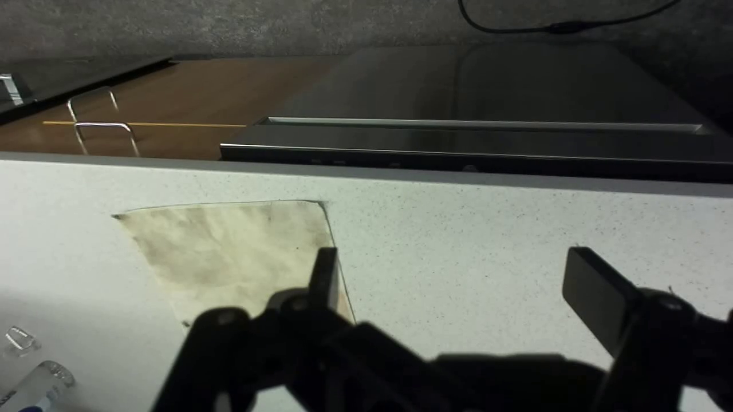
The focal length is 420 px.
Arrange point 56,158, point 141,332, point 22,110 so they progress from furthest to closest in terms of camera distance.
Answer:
1. point 22,110
2. point 141,332
3. point 56,158

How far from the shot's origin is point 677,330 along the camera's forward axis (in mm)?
98

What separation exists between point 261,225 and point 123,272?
0.906 feet

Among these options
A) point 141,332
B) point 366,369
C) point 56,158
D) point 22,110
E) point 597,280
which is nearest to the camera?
point 366,369

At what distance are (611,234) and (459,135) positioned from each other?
0.644 ft

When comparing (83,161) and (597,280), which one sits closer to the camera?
(597,280)

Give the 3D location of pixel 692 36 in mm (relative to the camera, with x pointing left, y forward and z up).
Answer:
(-798, 1035, 419)

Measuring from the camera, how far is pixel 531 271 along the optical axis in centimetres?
45.1

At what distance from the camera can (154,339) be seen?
2.310ft

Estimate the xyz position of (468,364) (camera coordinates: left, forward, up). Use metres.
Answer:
(-0.023, 0.095, -0.036)

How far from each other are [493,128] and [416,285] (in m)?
0.23

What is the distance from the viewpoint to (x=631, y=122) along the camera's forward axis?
514 mm

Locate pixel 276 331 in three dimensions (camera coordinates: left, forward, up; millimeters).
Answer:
(24, 112, -33)

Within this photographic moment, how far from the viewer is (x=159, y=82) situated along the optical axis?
3.306 feet

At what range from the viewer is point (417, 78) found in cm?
79.6

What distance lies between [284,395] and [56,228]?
1.423ft

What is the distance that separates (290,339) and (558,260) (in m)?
0.39

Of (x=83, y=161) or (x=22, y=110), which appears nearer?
(x=83, y=161)

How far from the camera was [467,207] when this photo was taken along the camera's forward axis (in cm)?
42.9

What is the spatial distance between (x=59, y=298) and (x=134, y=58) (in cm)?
84.9

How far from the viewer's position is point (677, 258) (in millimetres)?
404

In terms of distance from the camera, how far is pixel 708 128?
0.48 metres

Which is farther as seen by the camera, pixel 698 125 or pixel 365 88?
pixel 365 88
